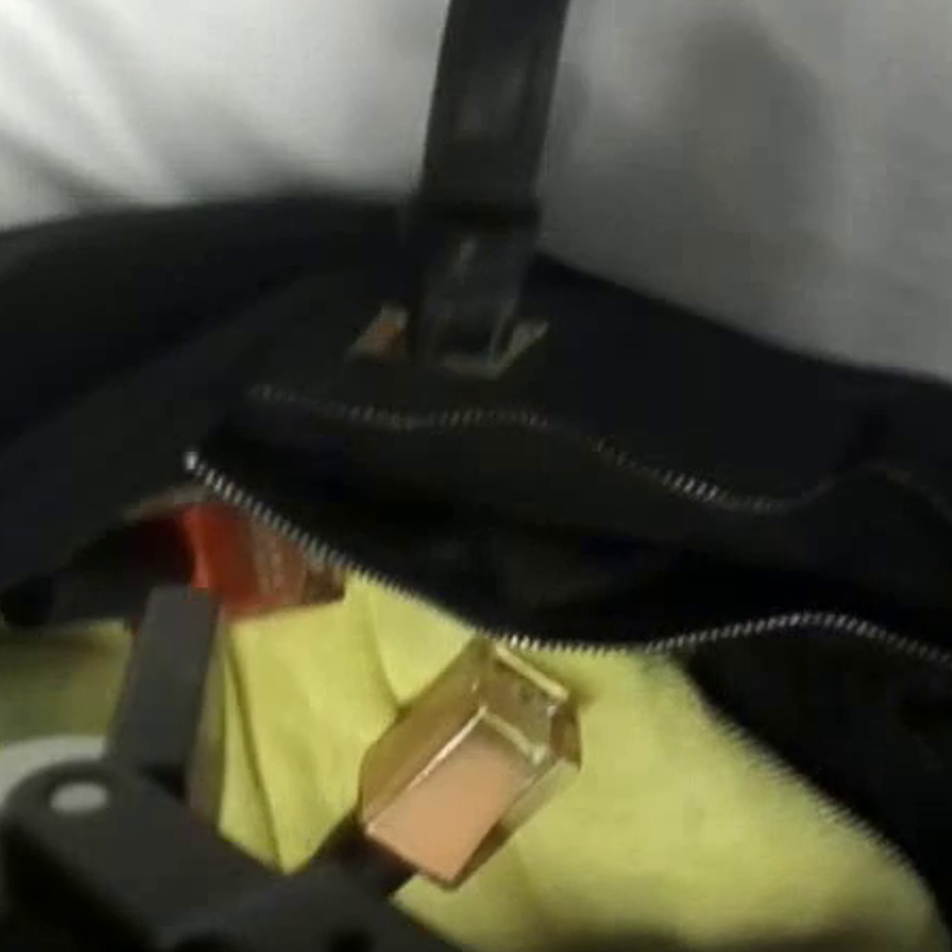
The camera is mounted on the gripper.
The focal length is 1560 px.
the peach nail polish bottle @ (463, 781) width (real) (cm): 3
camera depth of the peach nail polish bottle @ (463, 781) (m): 0.32
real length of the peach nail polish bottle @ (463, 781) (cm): 5
